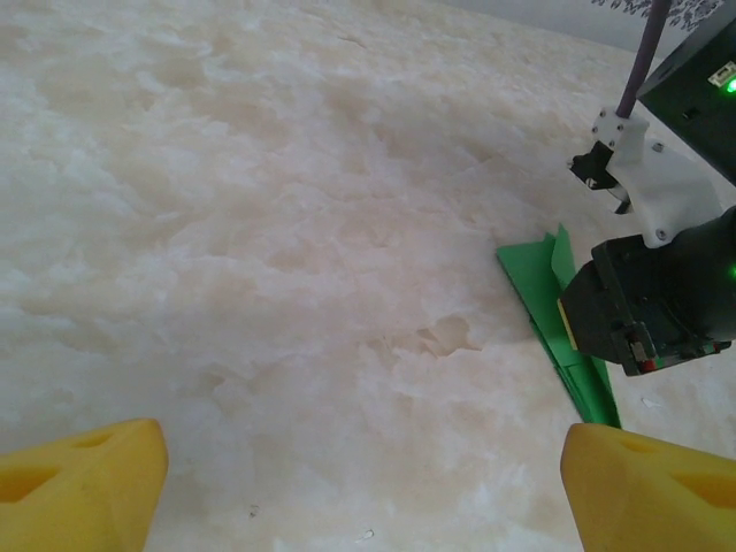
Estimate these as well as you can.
Query: I wonder if pixel (246, 185) is further away from the camera than pixel (622, 270). (yes/no)
Result: yes
Query: So is the plane at (531, 285) further from the camera than 62cm, would you say? (yes/no)
Result: no
Query: What distance separates the plane at (531, 285) from pixel (337, 120)? Use centimetres. A rough figure will do. Leave out the unit.
Result: 20
Query: which one closer to camera, pixel (607, 298) or pixel (240, 119)?
Result: pixel (607, 298)
Query: I'd like the distance from the camera to pixel (721, 306). Use centimetres. A rough figure will do. Leave out the unit.
Result: 20
Query: Estimate the distance between the camera and pixel (252, 516). Use centimetres. A rough figure will do. Leave out the unit.
Result: 21
Query: camera to pixel (337, 120) distance pls
Use centimetres. A rough figure will do. Leave out the unit.
Result: 37
